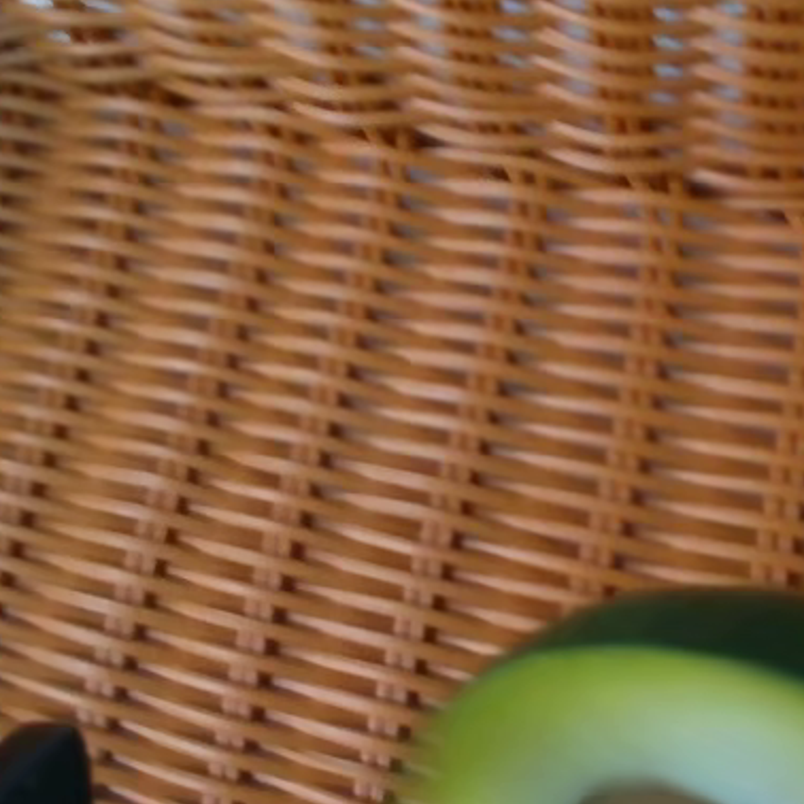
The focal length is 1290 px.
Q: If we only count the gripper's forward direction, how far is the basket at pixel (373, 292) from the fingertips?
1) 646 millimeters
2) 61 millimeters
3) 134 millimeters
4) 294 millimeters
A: 3) 134 millimeters
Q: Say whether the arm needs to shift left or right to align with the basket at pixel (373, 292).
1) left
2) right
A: 1) left
